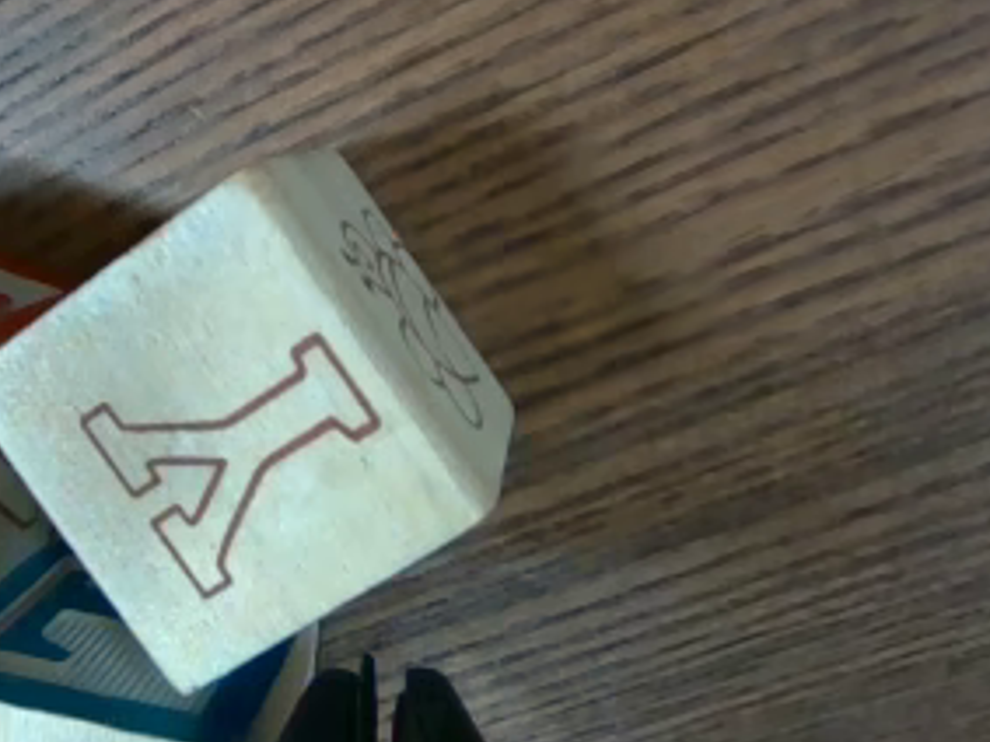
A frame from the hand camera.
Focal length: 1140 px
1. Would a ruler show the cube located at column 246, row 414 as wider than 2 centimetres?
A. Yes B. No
A
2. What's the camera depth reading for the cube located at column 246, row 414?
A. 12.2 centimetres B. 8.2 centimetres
B
